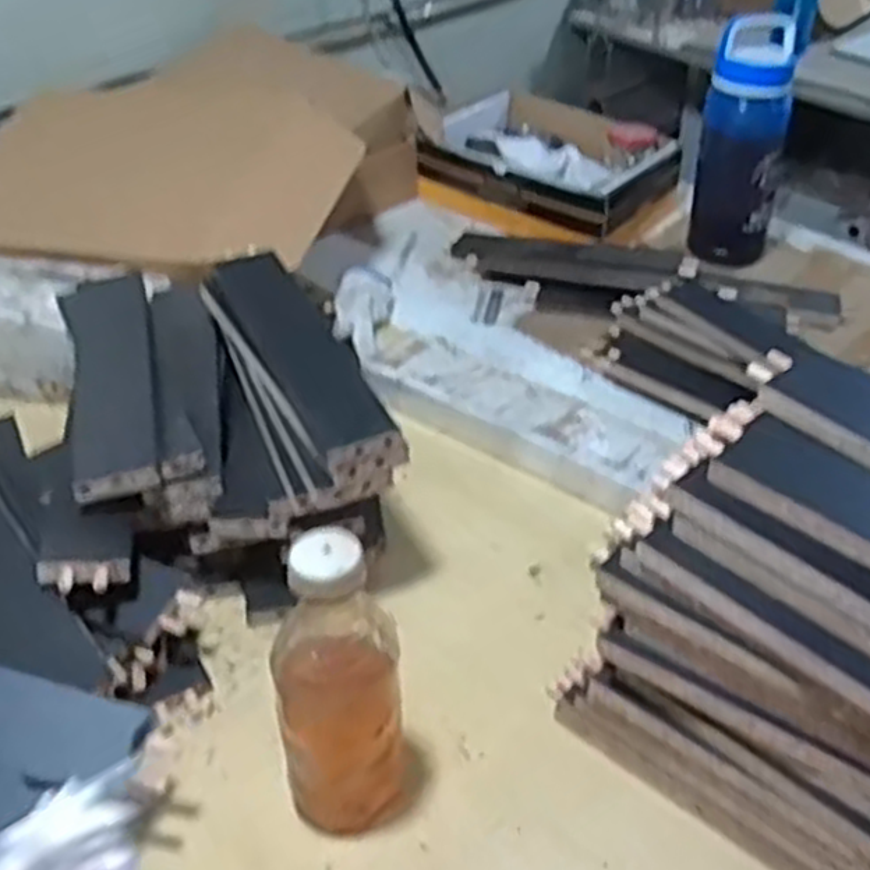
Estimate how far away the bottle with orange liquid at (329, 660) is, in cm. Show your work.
Opposite edges: (327, 525), (345, 834)
Physical size ~ 17.9 cm
Size in the image = sqrt((345 - 327)**2 + (834 - 525)**2) = 310 px
Focal length ~ 1010 px
Distance = focal length * physical size / size in the image = 1010 * 17.9 / 310 = 58.3 cm
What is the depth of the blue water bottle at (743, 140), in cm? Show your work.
Opposite edges: (766, 11), (720, 265)
Physical size ~ 31.4 cm
Size in the image = sqrt((766 - 720)**2 + (265 - 11)**2) = 258 px
Distance = focal length * physical size / size in the image = 1010 * 31.4 / 258 = 122.9 cm
